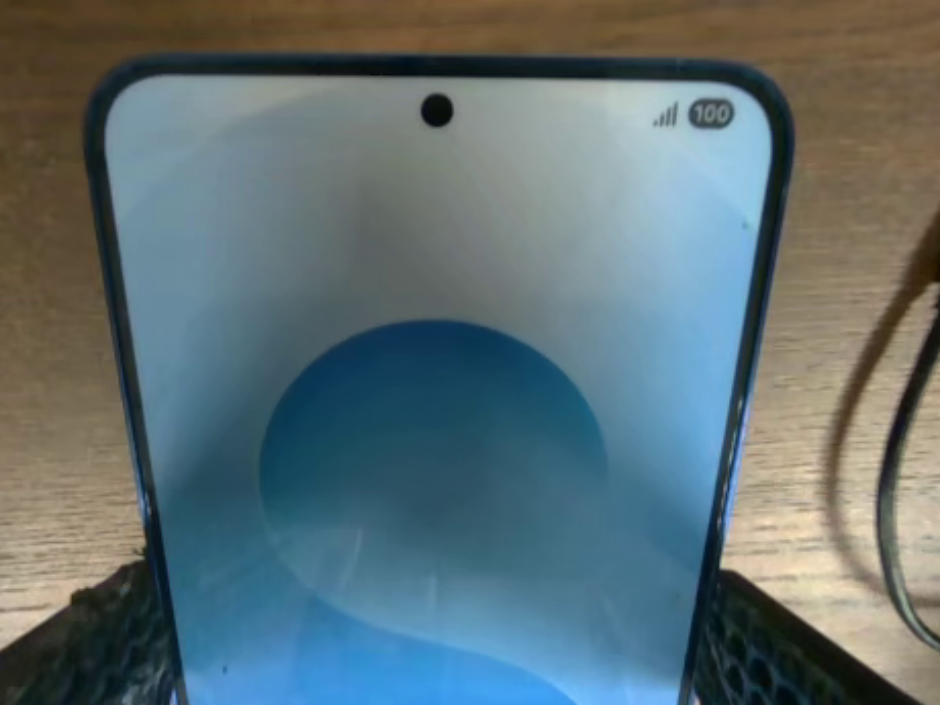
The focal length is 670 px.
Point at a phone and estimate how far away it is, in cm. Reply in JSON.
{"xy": [440, 246], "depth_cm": 7.4}
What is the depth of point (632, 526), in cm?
8.5
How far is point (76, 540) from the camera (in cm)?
20.5
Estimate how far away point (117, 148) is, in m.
0.072
